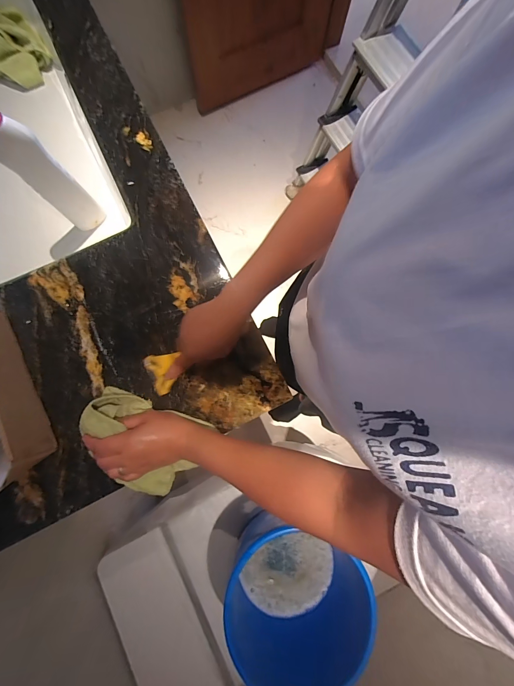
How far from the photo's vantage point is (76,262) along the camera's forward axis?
486mm

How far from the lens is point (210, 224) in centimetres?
135.5

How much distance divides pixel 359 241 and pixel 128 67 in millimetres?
1703

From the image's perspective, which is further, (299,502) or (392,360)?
(299,502)

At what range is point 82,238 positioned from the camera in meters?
0.64

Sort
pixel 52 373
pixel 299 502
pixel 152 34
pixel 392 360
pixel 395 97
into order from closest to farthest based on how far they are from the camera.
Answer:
pixel 392 360, pixel 395 97, pixel 299 502, pixel 52 373, pixel 152 34

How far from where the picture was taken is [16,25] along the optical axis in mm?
650

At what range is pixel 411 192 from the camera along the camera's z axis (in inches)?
7.08

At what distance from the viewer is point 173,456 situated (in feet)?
1.33

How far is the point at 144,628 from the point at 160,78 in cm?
201.6

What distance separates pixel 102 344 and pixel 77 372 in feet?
0.18

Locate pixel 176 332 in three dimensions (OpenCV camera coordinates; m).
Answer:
(-0.128, -0.020, 0.474)

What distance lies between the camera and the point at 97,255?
1.604ft

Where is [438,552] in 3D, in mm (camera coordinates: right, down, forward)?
(119, 136, 208)

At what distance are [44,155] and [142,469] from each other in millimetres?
505

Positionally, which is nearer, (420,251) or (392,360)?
(420,251)

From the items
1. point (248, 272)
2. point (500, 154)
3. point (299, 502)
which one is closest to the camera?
point (500, 154)

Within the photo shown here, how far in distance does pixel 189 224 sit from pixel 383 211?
0.39m

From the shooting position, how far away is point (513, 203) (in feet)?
0.47

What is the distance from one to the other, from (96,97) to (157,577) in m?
1.04

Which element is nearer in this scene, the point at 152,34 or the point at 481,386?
the point at 481,386

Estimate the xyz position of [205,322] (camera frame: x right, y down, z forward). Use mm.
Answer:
(-68, -29, 387)

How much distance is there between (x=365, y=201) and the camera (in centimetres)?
20.8
